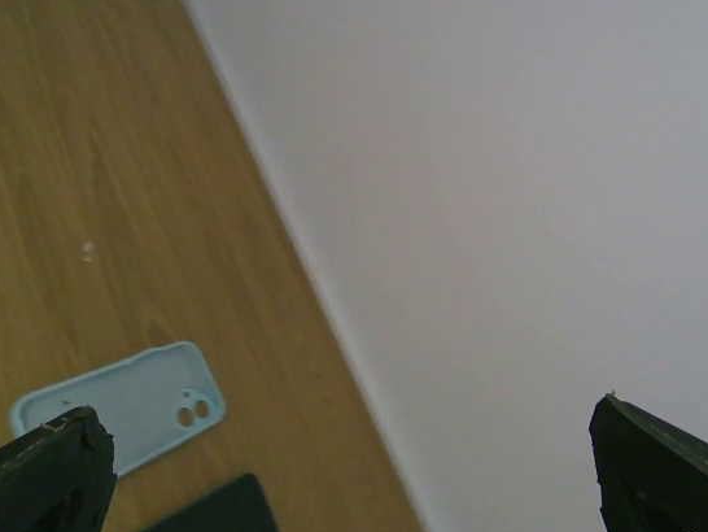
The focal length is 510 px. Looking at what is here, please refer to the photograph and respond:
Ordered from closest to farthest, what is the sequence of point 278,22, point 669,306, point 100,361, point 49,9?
1. point 100,361
2. point 669,306
3. point 49,9
4. point 278,22

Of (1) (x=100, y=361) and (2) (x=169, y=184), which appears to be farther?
(2) (x=169, y=184)

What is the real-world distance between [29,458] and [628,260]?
478mm

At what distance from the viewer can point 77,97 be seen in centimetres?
48.2

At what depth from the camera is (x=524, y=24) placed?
18.61 inches

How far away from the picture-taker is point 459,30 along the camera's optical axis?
508 mm

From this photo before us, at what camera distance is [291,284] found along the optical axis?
595 mm

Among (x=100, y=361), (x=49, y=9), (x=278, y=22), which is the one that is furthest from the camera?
(x=278, y=22)

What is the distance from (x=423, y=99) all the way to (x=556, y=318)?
26.4 centimetres

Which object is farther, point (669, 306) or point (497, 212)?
point (497, 212)

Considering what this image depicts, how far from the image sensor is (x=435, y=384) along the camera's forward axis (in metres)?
0.577

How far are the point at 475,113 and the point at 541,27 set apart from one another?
0.096 meters

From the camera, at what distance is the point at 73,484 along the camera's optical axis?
0.083 metres

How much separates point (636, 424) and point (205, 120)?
613 millimetres

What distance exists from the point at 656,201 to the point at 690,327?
4.37 inches

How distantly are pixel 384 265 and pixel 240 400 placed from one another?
0.226 metres

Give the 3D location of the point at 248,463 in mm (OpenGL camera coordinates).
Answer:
(-92, -172, -443)

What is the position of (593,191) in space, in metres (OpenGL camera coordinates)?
(0.217, 0.068, -0.460)

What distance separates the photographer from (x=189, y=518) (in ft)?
1.232

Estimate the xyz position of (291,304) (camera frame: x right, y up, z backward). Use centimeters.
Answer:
(-7.2, -4.3, -57.9)

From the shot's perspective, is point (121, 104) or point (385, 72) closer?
point (121, 104)

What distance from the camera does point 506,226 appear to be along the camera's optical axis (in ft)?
1.668

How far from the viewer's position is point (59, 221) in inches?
16.20
